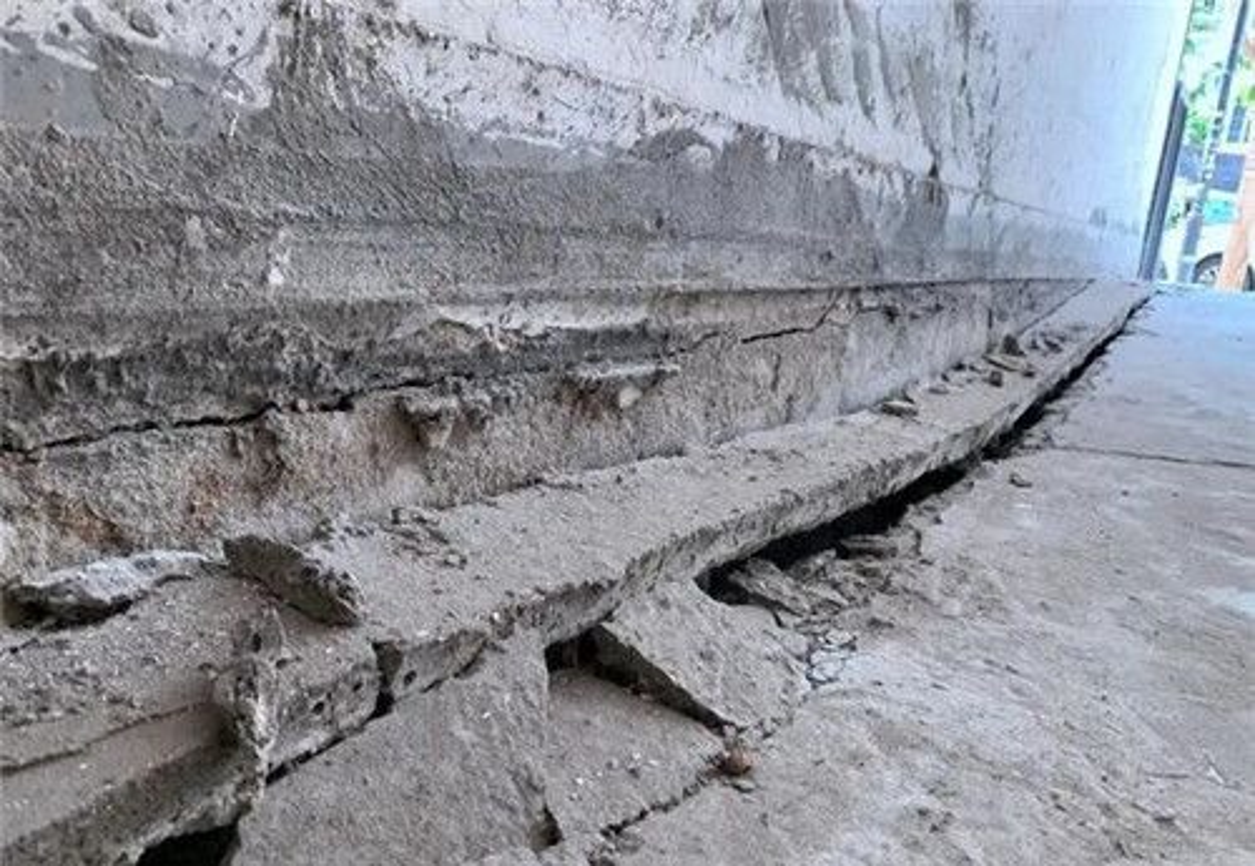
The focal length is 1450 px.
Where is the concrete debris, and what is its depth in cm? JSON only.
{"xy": [420, 779], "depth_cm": 90.2}
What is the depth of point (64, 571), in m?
0.92
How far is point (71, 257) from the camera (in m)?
0.91
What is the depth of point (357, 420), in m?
1.07
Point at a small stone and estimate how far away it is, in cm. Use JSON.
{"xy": [104, 586], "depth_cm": 92.3}
